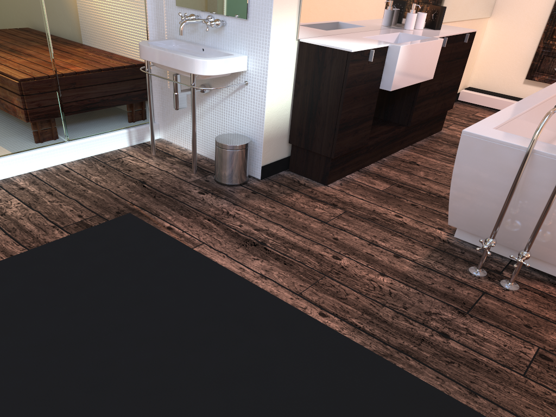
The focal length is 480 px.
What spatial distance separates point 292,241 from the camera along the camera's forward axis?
2510 millimetres

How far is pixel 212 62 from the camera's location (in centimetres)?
264

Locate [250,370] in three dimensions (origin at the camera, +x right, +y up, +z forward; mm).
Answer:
(-40, -208, 700)

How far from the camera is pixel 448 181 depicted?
3.36 metres

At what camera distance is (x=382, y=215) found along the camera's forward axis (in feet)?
9.28

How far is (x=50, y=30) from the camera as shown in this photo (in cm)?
277

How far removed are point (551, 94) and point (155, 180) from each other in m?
2.50

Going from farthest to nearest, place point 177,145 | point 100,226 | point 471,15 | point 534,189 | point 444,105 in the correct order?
point 471,15 → point 444,105 → point 177,145 → point 534,189 → point 100,226

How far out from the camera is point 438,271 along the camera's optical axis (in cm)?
237

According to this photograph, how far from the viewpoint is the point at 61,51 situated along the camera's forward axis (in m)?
2.86

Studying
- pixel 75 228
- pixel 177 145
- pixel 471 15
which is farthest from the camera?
pixel 471 15

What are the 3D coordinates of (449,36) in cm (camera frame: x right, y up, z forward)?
(126, 141, 355)

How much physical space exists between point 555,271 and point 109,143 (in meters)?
2.83

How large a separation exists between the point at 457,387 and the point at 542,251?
37.7 inches

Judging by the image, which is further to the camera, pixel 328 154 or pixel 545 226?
pixel 328 154

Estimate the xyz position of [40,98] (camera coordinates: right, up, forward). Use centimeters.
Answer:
(-142, 77, 288)

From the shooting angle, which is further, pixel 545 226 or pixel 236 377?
pixel 545 226

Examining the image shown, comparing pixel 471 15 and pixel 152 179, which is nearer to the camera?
pixel 152 179

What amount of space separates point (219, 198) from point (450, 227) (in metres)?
1.35

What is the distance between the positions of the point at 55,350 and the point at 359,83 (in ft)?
8.26

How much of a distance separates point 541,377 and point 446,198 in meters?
1.50

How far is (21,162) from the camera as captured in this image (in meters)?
2.92

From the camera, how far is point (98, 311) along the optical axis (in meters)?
0.78
